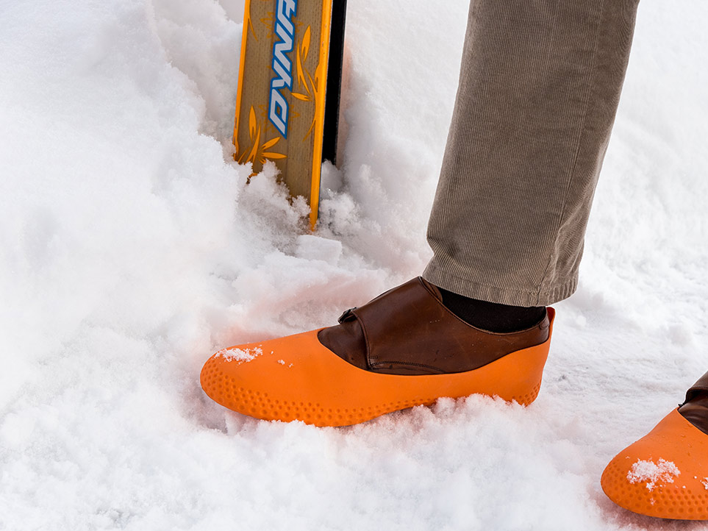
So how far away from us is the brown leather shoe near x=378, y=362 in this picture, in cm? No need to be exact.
91 cm from the camera.
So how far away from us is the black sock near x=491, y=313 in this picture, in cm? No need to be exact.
94 cm from the camera.
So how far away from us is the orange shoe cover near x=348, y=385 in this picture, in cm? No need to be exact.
90 cm from the camera.
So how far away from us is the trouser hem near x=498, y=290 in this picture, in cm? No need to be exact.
90 cm from the camera.
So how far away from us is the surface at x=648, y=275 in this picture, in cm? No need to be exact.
130 cm from the camera.
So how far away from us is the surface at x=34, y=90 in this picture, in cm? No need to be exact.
107 cm from the camera.
